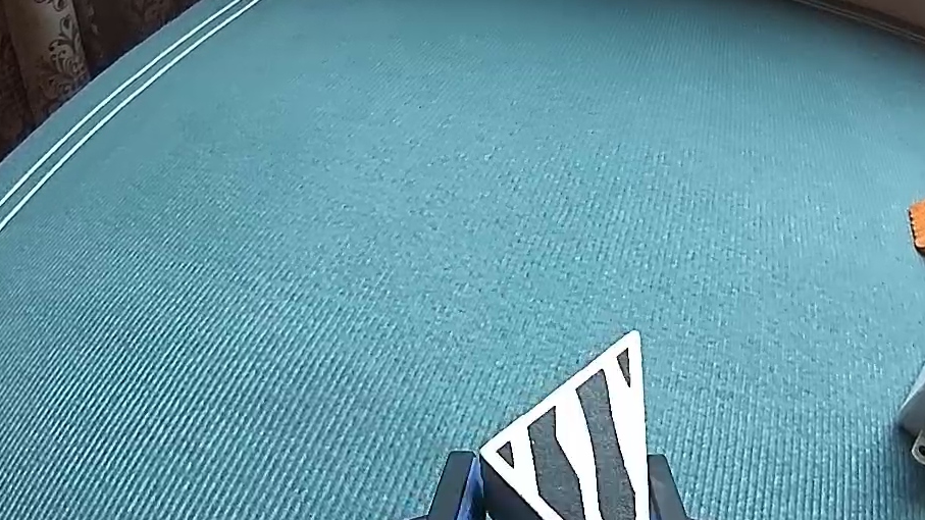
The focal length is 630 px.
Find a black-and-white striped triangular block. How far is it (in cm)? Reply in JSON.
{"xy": [565, 474], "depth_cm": 10.0}
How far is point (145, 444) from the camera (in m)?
0.131
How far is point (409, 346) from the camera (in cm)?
16.0
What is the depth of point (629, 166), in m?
0.223
